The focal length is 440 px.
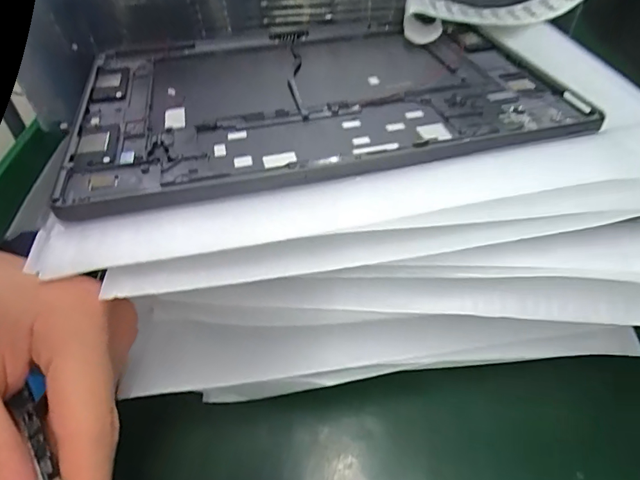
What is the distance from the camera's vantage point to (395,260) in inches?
7.31

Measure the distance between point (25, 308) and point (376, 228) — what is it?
0.131 m

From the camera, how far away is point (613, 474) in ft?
0.735

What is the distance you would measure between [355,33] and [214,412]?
26.8 centimetres

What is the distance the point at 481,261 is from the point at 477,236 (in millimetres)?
13

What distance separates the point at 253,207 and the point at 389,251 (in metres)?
0.059

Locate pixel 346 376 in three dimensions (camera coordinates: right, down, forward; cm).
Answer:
(1.4, 7.1, 22.8)

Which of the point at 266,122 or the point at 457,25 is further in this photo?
the point at 457,25

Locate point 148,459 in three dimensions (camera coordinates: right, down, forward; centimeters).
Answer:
(-9.0, 11.6, 23.2)

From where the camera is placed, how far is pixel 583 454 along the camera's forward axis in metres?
0.228

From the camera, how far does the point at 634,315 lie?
0.647 feet

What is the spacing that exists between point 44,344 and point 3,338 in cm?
1.5

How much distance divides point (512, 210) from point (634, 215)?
0.184 feet

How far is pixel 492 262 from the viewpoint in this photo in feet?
0.617

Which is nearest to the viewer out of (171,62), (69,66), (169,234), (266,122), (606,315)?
(169,234)

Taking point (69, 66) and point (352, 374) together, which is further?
point (69, 66)

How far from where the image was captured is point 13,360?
0.158 metres

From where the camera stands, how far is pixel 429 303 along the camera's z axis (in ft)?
0.662

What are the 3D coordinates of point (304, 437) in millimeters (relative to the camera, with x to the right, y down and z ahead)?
(-9, 111, 247)

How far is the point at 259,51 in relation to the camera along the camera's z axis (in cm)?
29.9

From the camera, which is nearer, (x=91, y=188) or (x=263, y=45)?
(x=91, y=188)

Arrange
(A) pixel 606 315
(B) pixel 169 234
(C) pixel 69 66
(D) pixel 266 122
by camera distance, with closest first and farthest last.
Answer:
(B) pixel 169 234 < (A) pixel 606 315 < (D) pixel 266 122 < (C) pixel 69 66

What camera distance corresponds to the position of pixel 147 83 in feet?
0.897
